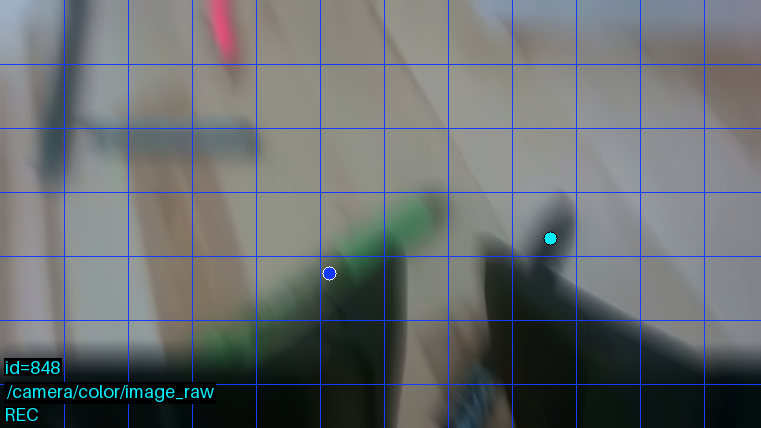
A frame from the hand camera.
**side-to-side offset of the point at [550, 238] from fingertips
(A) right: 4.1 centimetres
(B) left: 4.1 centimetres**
A

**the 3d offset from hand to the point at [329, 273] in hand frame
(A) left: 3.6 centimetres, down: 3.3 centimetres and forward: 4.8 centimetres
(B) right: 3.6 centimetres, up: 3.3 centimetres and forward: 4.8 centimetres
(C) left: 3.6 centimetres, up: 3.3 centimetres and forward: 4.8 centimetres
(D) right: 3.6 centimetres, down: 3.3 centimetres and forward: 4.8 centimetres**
A

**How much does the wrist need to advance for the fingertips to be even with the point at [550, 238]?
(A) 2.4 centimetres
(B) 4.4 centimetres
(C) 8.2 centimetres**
B

